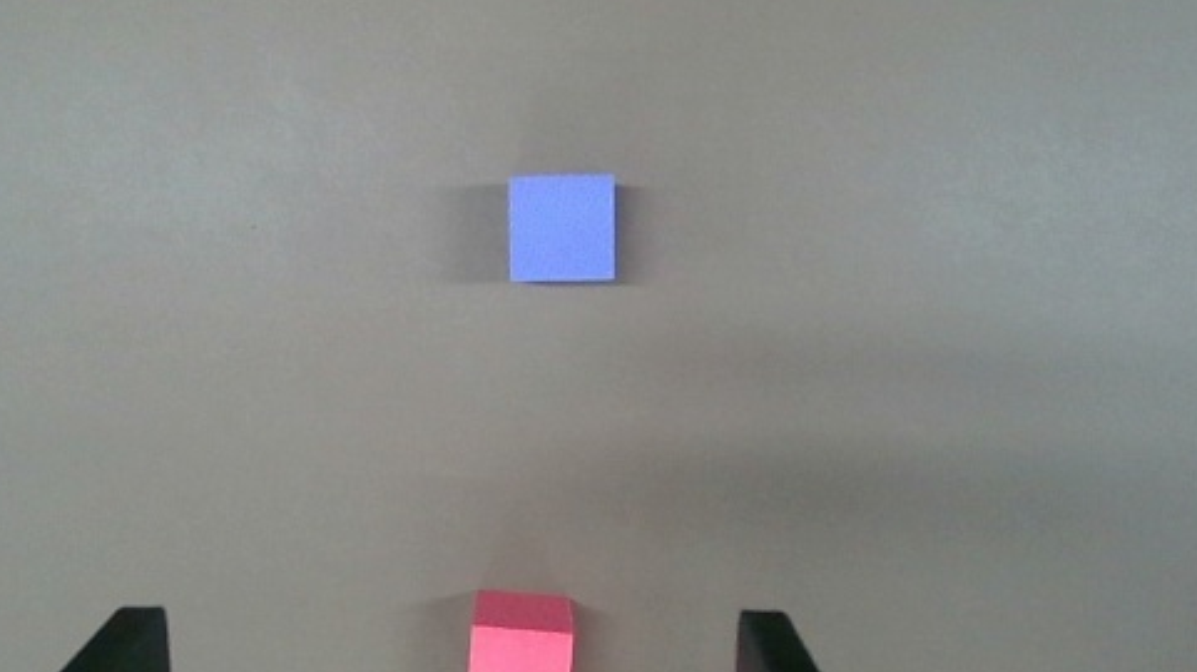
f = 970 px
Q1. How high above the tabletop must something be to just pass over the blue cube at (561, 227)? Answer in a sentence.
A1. It reaches 6.0 centimeters.

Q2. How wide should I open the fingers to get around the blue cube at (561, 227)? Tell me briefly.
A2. Something like 6.0 centimeters.

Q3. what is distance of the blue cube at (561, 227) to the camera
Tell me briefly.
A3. Depth: 55.5 centimeters.

